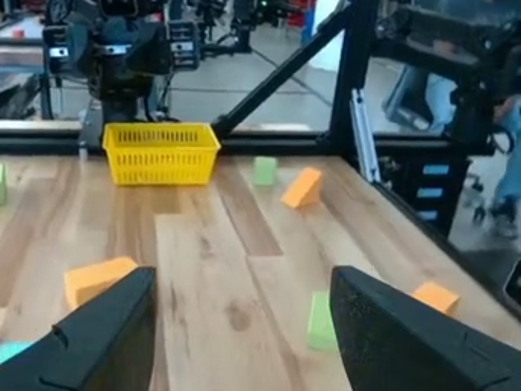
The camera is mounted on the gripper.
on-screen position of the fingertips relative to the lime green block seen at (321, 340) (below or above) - above
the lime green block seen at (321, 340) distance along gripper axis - 0.23 metres
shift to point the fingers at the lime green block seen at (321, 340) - right 0.08 metres, down 0.18 metres
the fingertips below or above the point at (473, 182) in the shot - below
